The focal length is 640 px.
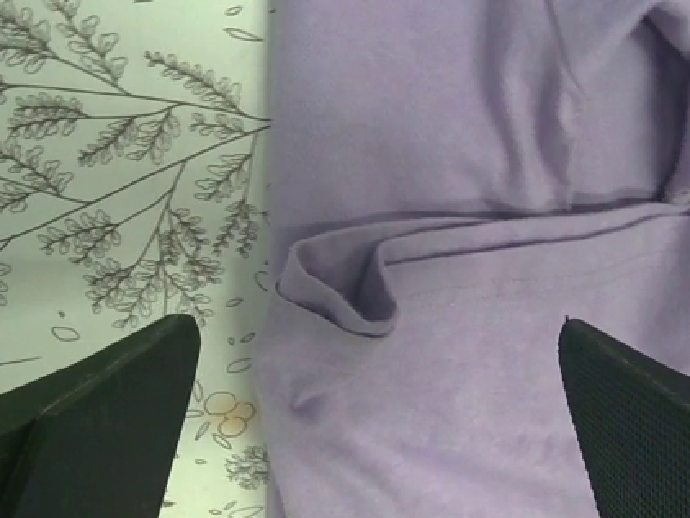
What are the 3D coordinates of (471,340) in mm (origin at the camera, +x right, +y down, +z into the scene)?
(41, 27, 208)

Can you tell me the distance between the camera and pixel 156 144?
167 millimetres

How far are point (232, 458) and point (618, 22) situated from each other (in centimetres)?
17.3

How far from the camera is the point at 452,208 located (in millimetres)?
194

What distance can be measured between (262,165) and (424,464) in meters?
0.115

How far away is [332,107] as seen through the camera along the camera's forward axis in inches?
6.92

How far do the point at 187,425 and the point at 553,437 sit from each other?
12.9 cm

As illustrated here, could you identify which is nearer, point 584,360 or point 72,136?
point 584,360

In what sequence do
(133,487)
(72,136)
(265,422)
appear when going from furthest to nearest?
1. (265,422)
2. (72,136)
3. (133,487)

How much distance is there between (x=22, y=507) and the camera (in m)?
0.081

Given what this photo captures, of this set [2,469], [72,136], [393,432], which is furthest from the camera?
[393,432]

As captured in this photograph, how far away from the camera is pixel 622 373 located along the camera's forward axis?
0.108 meters

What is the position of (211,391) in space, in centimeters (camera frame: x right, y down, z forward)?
(-4.0, 4.0, 19.8)

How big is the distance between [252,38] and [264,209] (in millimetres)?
46

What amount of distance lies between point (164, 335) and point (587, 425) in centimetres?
8.7

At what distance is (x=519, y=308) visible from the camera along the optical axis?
0.208 m

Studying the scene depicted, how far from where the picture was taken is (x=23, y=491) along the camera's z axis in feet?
0.268

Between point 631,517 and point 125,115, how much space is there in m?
0.142

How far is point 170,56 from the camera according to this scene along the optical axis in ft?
0.527

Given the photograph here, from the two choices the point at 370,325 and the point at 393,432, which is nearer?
the point at 370,325

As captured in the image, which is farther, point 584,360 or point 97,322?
point 97,322

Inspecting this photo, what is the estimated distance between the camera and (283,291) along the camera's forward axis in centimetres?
16.5

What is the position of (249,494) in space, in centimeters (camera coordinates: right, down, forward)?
(-3.2, 7.9, 21.6)
